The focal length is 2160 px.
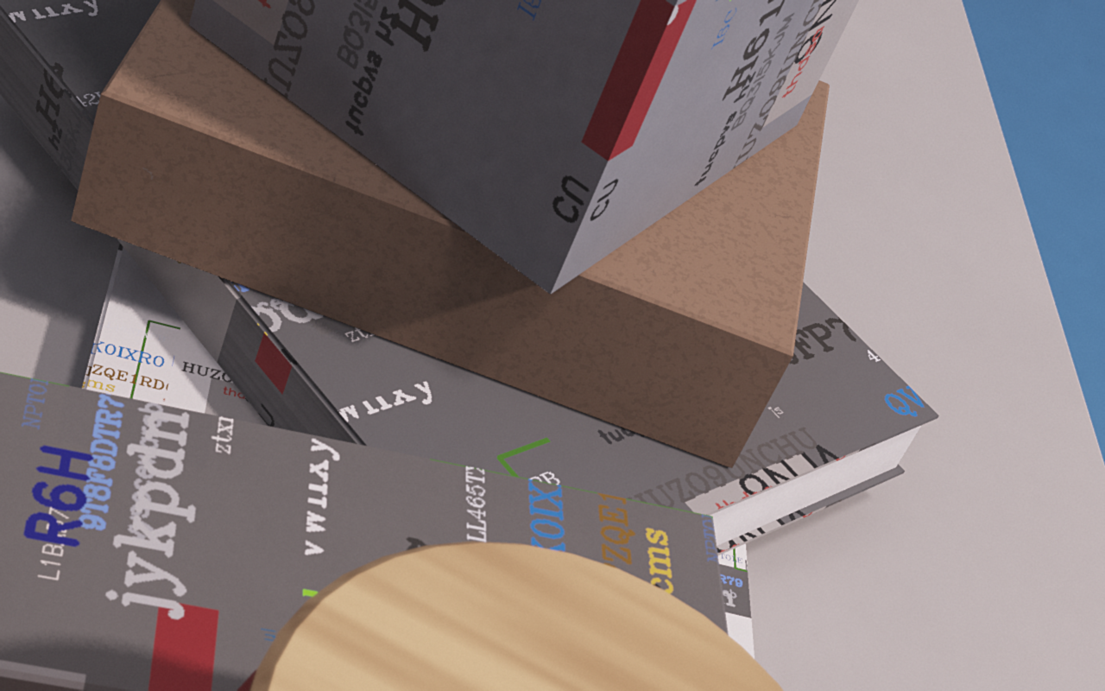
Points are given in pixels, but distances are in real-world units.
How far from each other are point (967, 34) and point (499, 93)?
355mm

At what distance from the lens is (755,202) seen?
0.504 m

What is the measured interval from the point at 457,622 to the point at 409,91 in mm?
196

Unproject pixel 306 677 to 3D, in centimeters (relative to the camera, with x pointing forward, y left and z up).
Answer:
(26.4, 3.0, -4.1)

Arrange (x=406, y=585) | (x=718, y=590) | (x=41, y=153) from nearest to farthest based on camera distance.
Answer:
(x=406, y=585)
(x=718, y=590)
(x=41, y=153)

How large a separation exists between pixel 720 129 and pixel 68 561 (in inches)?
7.88

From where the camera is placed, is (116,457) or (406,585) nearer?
(406,585)

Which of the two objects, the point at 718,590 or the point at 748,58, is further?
the point at 748,58

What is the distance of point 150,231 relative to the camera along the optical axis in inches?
18.74

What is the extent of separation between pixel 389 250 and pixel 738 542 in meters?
0.109

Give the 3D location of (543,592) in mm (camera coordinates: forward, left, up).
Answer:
(287, 1, -33)

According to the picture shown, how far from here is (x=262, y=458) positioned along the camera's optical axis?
0.368 m

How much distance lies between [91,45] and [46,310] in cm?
6.9

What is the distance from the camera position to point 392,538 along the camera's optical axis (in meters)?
0.364

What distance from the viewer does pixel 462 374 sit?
484 mm

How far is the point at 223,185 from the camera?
46.5 centimetres

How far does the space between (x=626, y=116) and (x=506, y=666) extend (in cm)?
17.2

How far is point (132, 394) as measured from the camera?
0.477m

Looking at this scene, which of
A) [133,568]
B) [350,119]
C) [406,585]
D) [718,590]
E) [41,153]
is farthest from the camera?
[41,153]

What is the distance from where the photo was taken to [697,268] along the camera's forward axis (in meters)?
0.478

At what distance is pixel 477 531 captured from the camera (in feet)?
1.219

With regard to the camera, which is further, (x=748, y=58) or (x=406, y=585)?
(x=748, y=58)

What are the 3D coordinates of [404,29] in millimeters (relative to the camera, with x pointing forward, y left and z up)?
(446, 31, 65)
